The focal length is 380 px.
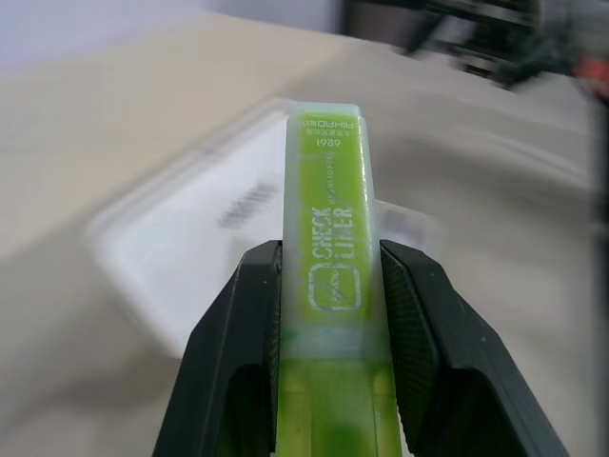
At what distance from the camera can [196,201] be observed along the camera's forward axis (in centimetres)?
21.2

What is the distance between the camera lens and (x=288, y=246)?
89 mm

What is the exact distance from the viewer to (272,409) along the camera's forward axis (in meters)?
0.06

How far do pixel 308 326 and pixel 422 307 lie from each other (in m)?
0.03

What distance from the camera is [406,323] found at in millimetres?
70

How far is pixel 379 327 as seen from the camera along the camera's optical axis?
0.08 metres

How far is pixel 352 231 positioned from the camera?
90 millimetres

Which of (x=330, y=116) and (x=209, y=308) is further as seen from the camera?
(x=330, y=116)

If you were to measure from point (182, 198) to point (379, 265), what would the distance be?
0.479ft

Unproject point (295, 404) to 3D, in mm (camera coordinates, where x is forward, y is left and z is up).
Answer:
(74, 2, -34)

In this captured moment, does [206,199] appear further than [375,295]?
Yes

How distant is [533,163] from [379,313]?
15.24 inches

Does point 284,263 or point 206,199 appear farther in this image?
point 206,199

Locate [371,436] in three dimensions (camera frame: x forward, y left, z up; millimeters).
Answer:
(71, -13, -39)

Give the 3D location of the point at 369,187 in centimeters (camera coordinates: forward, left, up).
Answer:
(10.1, -1.8, 1.2)

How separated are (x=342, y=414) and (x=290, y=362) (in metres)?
0.01

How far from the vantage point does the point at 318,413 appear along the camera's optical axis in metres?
0.07

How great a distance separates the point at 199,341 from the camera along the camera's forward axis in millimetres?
62

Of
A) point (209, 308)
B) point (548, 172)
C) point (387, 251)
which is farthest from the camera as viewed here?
point (548, 172)

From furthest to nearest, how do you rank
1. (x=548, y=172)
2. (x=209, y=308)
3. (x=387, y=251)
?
(x=548, y=172)
(x=387, y=251)
(x=209, y=308)

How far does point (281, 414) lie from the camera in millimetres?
74

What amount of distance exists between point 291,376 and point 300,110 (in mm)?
76
